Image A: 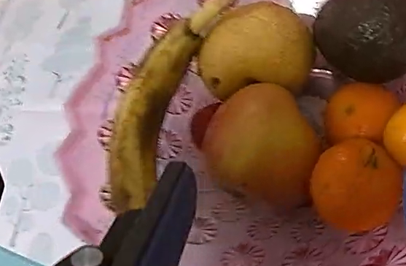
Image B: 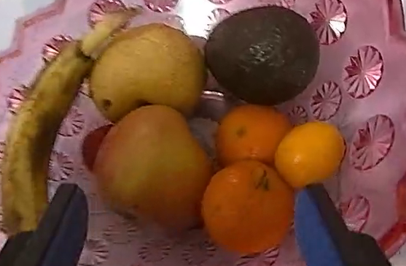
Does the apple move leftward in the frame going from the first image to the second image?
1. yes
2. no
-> 1
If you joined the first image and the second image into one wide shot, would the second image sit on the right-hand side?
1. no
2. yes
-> 2
